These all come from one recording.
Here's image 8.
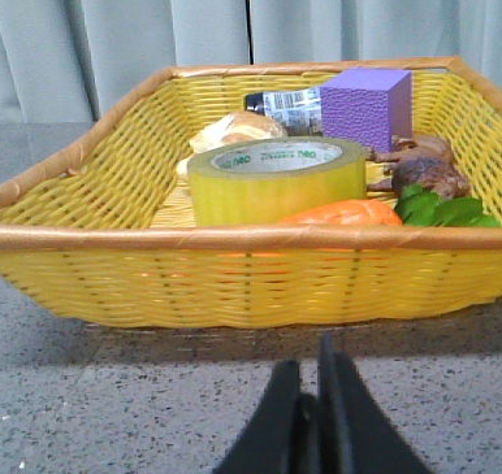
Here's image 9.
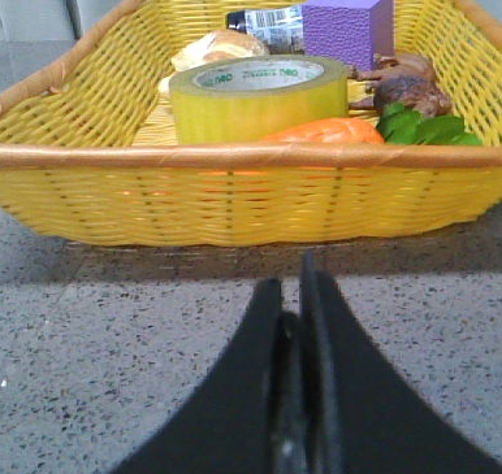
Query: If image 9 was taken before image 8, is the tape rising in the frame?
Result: no
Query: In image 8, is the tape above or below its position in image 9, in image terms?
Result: below
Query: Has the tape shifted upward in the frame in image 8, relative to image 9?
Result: no
